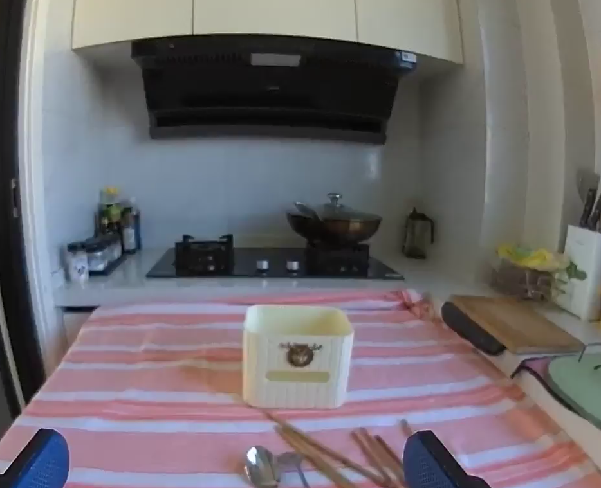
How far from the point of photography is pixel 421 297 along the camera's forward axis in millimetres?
1050

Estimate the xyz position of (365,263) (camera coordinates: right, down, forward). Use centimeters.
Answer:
(21.3, 6.0, 128.6)

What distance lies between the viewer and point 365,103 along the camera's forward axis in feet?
4.583

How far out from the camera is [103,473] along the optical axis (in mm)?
376

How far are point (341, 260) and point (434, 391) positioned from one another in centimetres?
67.4

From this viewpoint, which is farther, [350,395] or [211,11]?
[211,11]

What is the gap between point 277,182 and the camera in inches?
61.31

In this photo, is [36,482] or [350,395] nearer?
[36,482]

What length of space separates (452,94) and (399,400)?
1150mm

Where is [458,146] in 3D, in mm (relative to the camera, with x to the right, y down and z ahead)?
(562, -361, 1308)

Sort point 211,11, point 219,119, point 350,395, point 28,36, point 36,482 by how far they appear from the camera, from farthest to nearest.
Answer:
point 219,119
point 211,11
point 28,36
point 350,395
point 36,482

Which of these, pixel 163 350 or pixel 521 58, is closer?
pixel 163 350

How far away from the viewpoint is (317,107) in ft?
4.573

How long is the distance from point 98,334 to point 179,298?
23.5 cm

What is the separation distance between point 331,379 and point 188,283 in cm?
57.1

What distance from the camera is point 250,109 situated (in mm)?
1363

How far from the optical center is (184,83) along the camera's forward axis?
1.257 m

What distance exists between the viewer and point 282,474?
42.0 cm

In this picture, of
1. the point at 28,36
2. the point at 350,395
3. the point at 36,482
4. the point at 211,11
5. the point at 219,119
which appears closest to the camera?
the point at 36,482

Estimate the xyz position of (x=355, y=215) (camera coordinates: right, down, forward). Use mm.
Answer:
(177, -93, 1272)

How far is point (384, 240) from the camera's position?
5.427 ft

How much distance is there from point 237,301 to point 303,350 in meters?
0.454

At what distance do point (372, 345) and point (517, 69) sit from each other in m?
1.059
